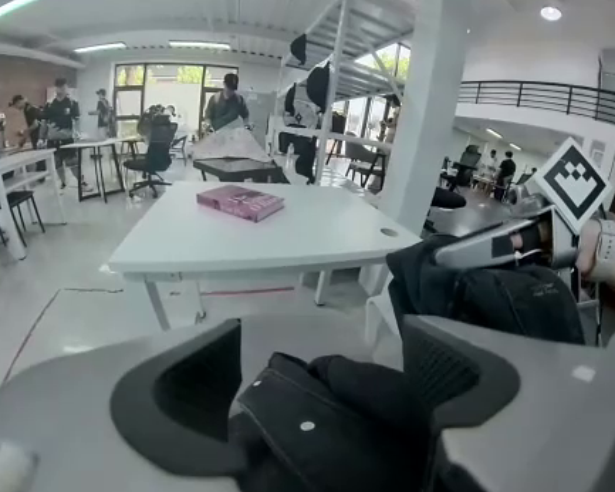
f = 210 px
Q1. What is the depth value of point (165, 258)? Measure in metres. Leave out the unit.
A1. 0.401

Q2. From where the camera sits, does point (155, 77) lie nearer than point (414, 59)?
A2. No.

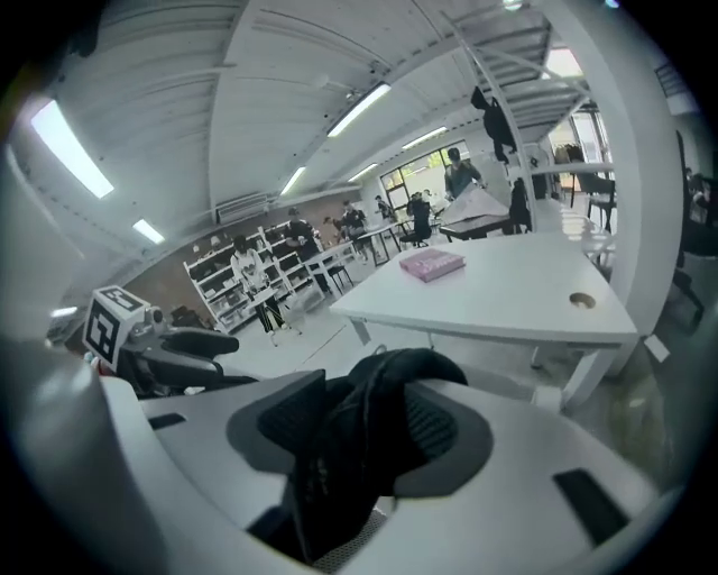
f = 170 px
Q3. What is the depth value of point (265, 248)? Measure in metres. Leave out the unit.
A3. 4.005

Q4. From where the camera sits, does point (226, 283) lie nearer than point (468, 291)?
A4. No.

